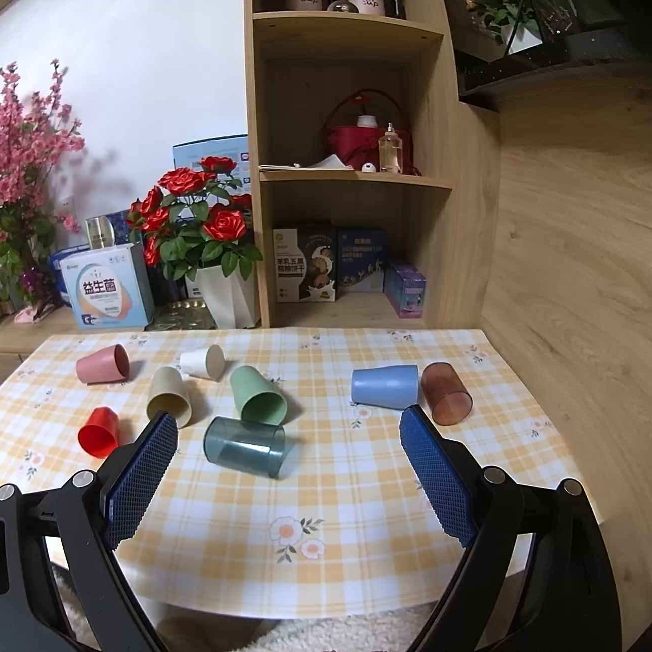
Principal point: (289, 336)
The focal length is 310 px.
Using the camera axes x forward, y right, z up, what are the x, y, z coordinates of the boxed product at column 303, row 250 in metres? [0.837, 0.050, 0.230]
